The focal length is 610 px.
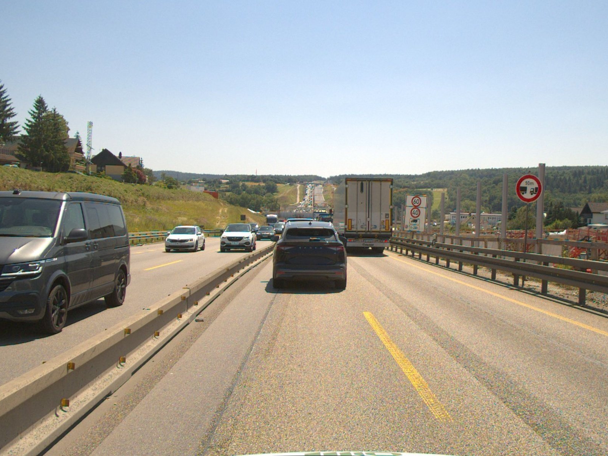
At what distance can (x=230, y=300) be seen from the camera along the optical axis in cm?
1268

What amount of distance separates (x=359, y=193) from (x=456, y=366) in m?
26.3

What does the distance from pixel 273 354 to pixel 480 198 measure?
3169cm

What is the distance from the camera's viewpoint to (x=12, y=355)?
728 cm

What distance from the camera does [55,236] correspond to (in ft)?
30.4

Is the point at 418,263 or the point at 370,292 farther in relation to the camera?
the point at 418,263

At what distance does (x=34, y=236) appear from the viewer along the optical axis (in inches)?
368

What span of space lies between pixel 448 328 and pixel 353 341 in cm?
190

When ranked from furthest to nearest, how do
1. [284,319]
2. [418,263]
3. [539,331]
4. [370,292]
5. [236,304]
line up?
[418,263] → [370,292] → [236,304] → [284,319] → [539,331]

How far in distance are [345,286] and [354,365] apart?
26.3 feet

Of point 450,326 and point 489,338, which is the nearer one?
point 489,338

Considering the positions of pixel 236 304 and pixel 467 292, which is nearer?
pixel 236 304

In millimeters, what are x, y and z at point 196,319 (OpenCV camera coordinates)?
(-1725, 1390, 9887)

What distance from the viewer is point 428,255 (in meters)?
28.5

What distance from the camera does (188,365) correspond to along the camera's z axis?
6.78m

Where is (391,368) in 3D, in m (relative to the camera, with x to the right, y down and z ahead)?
(0.96, 1.45, 6.64)

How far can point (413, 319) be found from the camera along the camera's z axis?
1027 centimetres

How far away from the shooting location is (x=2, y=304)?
339 inches

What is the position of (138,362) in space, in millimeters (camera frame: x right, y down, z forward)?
(-1715, 1325, 6411)

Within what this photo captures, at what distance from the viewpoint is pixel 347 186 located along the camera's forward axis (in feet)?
108

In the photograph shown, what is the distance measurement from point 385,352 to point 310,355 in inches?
36.7

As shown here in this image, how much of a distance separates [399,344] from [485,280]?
10552mm

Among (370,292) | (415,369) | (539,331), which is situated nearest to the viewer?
(415,369)
